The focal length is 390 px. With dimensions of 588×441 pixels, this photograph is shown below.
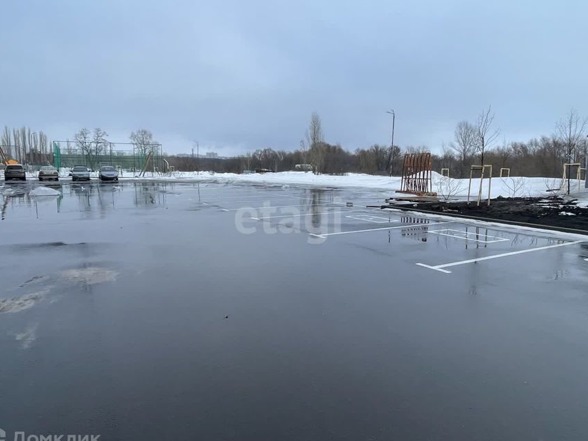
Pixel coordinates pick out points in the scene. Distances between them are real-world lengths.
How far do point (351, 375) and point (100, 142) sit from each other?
210 ft

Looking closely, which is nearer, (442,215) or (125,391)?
(125,391)

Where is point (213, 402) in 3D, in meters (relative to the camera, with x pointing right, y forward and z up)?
(-0.66, 3.15, -1.47)

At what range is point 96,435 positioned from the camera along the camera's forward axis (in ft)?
9.09

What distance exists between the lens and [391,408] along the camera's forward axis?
122 inches

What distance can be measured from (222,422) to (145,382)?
912mm

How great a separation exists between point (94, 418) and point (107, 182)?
40699mm

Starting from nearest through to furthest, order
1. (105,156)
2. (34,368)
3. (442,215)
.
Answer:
1. (34,368)
2. (442,215)
3. (105,156)

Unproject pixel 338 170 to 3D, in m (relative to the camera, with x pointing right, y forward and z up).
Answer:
(8.17, 72.30, 9.29)

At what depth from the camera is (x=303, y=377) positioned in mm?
3523

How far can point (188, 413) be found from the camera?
3.00 metres

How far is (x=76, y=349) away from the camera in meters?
3.97

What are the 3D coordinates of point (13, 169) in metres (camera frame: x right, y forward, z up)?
(-28.56, 39.18, 5.23)

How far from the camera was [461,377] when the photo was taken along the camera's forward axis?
11.8 ft

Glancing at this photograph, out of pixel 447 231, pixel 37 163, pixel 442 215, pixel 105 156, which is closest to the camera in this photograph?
pixel 447 231

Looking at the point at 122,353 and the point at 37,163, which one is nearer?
the point at 122,353

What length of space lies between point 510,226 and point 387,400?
435 inches

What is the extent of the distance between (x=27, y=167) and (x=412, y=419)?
248 ft

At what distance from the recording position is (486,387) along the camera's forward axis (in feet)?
11.3

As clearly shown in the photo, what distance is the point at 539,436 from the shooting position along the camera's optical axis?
9.29ft

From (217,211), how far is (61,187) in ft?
66.5

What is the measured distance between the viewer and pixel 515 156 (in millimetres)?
56813

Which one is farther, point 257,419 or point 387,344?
point 387,344
